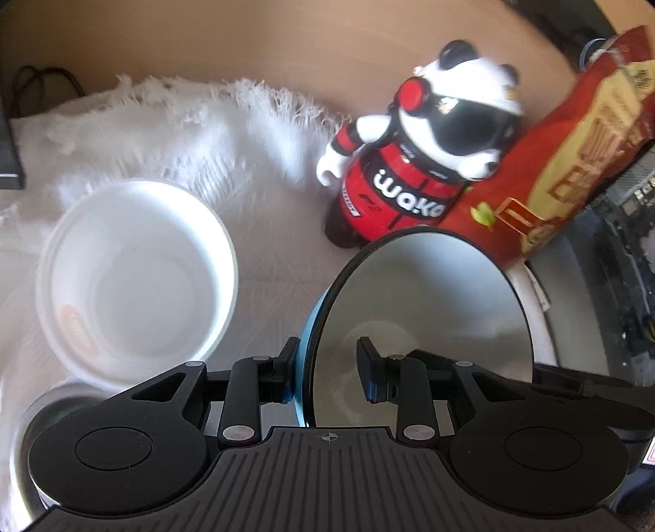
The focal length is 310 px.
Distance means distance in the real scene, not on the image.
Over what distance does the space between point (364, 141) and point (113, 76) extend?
10.35 inches

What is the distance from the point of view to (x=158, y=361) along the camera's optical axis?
0.23 m

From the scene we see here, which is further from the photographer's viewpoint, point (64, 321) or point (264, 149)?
point (264, 149)

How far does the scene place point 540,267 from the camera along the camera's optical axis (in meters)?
0.40

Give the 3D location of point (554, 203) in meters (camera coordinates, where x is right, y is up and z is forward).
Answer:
(0.193, 0.057, 0.203)

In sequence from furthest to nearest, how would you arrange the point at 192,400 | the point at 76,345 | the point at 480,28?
1. the point at 480,28
2. the point at 76,345
3. the point at 192,400

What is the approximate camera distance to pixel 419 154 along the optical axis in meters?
0.21

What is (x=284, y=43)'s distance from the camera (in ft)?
0.73

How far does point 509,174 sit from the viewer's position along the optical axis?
19.8cm

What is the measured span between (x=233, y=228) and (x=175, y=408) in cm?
23.2

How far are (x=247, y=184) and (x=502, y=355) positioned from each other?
10.06 inches

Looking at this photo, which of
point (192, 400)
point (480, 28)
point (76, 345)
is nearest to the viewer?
point (192, 400)

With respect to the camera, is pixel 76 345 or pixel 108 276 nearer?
pixel 76 345

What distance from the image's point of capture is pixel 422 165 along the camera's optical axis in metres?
0.21

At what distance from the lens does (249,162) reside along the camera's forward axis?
0.910ft

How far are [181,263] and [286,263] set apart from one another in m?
0.10

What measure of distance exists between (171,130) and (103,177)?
0.260 feet

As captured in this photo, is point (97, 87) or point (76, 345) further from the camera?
point (97, 87)

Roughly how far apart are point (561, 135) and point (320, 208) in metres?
0.26

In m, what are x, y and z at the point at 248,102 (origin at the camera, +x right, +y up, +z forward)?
(-0.074, 0.158, 0.252)

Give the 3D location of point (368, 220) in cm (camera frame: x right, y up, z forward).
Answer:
(3.7, 4.5, 27.3)

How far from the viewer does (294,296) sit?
0.29m

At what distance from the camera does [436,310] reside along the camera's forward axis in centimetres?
17.5
